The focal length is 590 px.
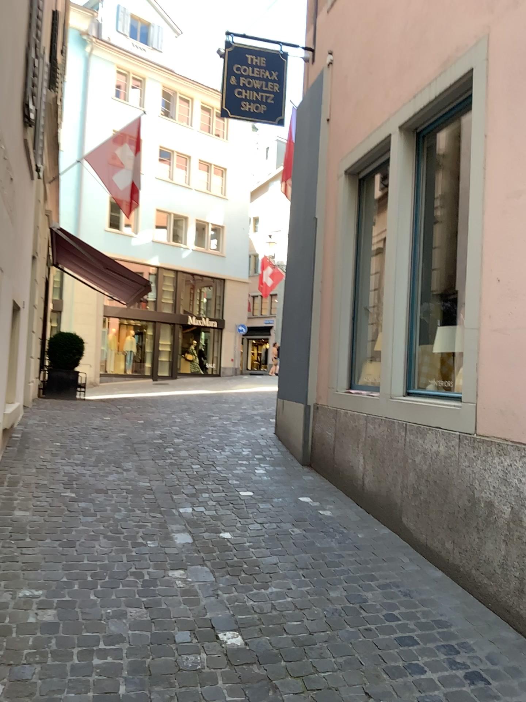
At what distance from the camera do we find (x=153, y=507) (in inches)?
164

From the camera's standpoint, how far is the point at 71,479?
14.9 ft

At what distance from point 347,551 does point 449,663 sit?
1169 millimetres

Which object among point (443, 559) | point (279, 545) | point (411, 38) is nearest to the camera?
point (443, 559)

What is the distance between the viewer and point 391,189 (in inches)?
175

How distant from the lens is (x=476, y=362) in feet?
10.8

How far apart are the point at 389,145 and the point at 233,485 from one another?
300 cm

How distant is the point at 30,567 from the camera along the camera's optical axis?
3.05m

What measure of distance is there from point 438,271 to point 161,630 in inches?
128

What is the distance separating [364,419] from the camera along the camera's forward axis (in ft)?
15.2

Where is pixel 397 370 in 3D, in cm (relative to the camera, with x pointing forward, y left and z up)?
(435, -99, -16)

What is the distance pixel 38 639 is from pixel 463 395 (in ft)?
8.36

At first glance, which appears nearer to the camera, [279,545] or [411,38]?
[279,545]

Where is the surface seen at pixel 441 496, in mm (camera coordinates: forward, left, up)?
(3516, -1063, -884)

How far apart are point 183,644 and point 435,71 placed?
364 cm

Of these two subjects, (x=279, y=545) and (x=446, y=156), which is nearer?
(x=279, y=545)

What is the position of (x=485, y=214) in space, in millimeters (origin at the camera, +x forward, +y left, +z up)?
(3232, -1219, 745)

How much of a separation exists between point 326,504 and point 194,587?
1.70 metres

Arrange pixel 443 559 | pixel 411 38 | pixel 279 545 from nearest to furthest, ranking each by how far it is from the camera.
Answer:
pixel 443 559 → pixel 279 545 → pixel 411 38

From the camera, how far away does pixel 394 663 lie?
248 centimetres

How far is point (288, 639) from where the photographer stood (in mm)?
2627

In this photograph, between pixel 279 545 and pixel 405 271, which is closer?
pixel 279 545

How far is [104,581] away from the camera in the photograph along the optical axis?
117 inches
